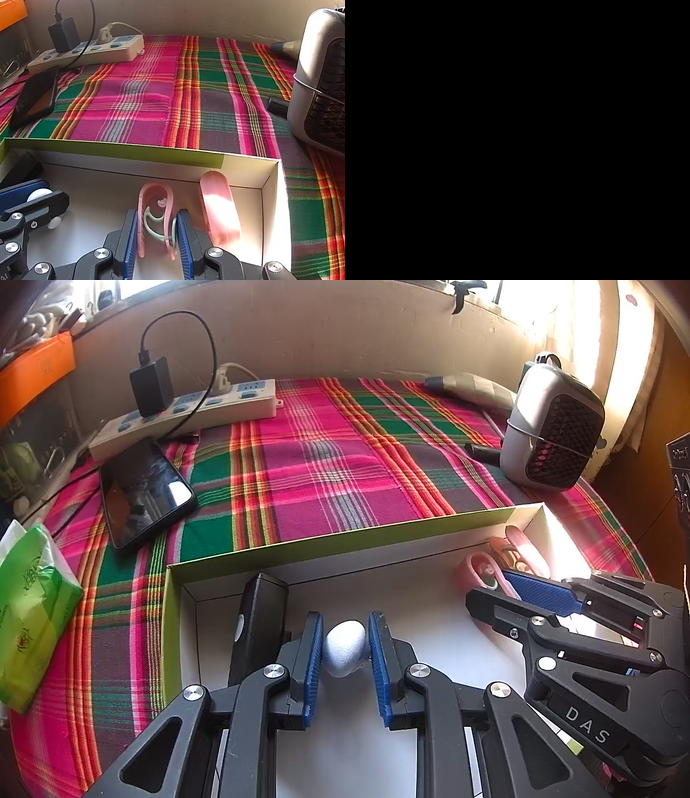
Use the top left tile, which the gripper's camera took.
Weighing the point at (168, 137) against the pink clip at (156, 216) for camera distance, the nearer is the pink clip at (156, 216).
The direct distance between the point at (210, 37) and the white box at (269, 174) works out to 35.6 centimeters.
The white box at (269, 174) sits 12.2 centimeters from the camera.
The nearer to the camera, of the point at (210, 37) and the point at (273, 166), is the point at (273, 166).
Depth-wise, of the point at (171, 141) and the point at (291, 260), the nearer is the point at (291, 260).
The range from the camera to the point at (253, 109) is 20.4 centimeters.
